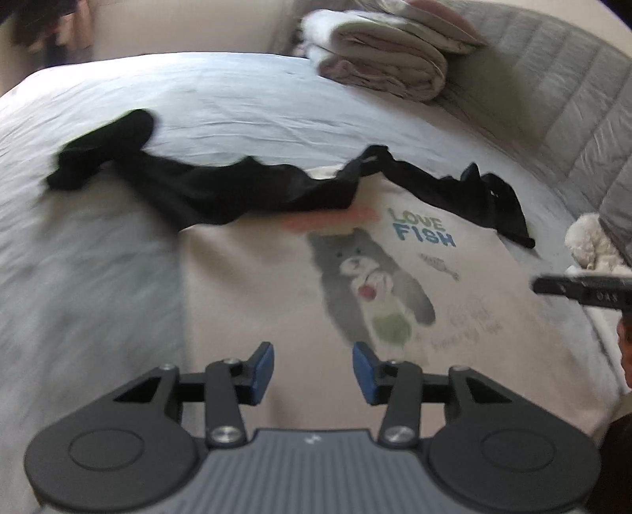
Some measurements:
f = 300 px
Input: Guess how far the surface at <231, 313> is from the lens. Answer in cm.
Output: 19.5 centimetres
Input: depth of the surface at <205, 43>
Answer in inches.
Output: 62.1 inches
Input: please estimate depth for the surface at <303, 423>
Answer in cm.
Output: 15.7 centimetres
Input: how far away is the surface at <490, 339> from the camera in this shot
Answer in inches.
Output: 9.1 inches
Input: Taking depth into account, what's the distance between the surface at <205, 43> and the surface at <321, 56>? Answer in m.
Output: 1.457 metres
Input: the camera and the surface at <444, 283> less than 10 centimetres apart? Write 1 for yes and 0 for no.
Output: 0
